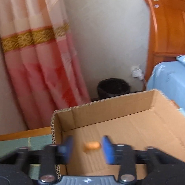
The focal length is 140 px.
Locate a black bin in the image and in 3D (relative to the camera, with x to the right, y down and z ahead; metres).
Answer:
[112,87], at (0.173, -0.040, 1.145)

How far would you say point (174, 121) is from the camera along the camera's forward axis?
261mm

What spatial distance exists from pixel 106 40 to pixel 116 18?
0.191m

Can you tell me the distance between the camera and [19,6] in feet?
1.327

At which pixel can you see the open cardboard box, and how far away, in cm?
[158, 100], 31.3 cm

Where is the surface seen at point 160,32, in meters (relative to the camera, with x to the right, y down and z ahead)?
(0.496, -0.448, 0.843)

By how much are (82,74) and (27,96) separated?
560 millimetres

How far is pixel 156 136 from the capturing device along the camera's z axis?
268 millimetres

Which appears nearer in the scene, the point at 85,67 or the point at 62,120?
the point at 62,120

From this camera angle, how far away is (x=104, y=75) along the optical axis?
3.705 ft

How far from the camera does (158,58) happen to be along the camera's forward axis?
94.2 centimetres

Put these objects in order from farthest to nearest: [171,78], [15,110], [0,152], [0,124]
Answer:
1. [171,78]
2. [15,110]
3. [0,124]
4. [0,152]

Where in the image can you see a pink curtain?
[41, 56]

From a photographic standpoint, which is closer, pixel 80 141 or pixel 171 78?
pixel 80 141

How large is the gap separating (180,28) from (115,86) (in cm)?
77.4

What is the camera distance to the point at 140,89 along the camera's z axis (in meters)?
1.316

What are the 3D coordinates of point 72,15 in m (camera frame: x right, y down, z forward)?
(-0.132, -0.533, 0.827)

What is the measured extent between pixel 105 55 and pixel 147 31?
16.93 inches

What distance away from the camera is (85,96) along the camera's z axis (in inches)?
35.69

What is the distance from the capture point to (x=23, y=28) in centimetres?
45.2
